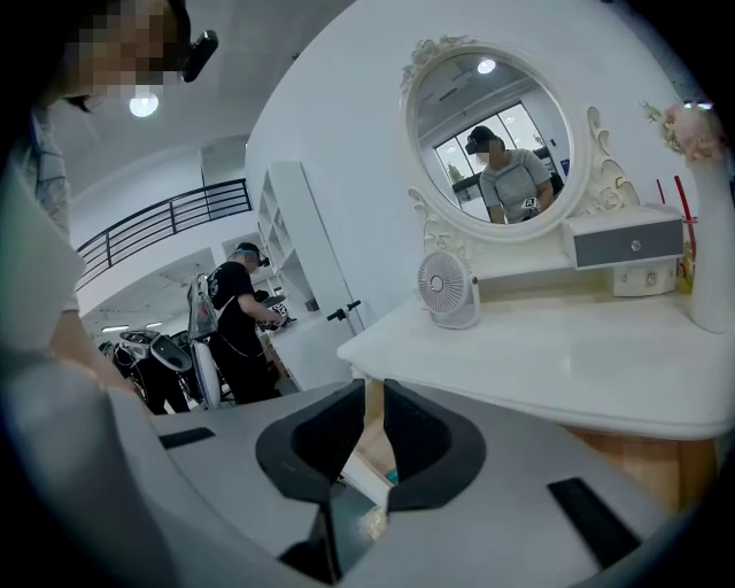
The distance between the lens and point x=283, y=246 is 122.6 cm.
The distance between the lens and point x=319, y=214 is 114.2 cm.
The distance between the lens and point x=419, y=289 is 46.2 cm.
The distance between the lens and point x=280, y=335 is 110.8 cm.
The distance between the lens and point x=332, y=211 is 101.7 cm.
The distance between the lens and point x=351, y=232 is 95.4 cm.
